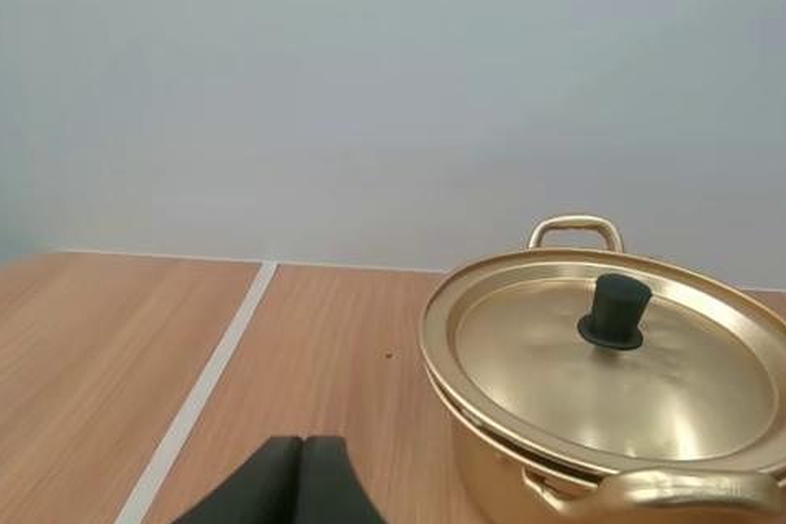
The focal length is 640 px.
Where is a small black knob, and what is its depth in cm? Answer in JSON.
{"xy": [621, 297], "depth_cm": 26.0}
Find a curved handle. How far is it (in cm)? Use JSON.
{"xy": [724, 493], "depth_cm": 18.2}
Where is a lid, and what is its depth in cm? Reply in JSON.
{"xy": [611, 362], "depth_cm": 26.0}
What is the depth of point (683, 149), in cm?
42.9
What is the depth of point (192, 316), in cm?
44.2
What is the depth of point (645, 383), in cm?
25.0
